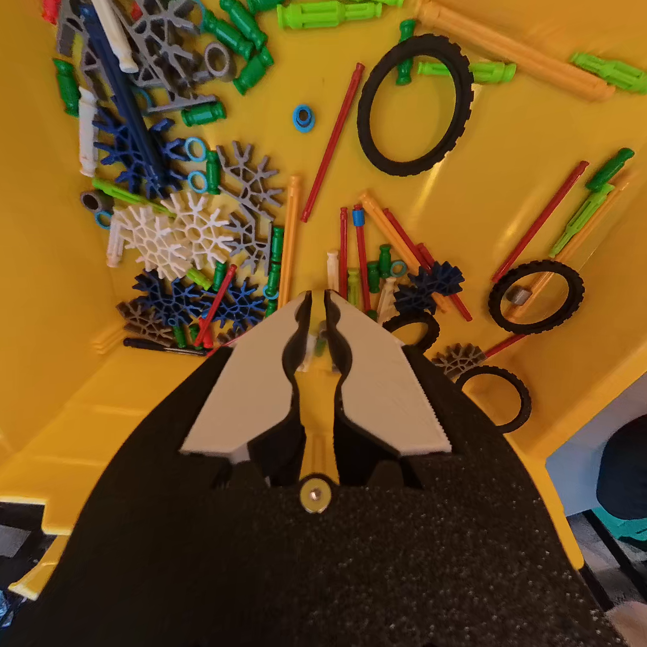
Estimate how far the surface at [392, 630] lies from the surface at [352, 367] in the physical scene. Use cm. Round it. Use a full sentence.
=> Taking depth into account, the surface at [352, 367] and the surface at [392, 630] are 6 centimetres apart.
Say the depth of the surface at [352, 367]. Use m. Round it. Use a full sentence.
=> The surface at [352, 367] appears at a camera distance of 0.09 metres.
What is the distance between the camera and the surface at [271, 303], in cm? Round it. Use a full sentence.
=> The surface at [271, 303] has a depth from the camera of 16 centimetres.
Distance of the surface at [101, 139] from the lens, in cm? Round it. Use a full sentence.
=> Along the camera's viewing axis, the surface at [101, 139] is 12 centimetres out.
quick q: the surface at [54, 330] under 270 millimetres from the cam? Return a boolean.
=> True
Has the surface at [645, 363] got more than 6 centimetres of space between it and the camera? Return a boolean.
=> True
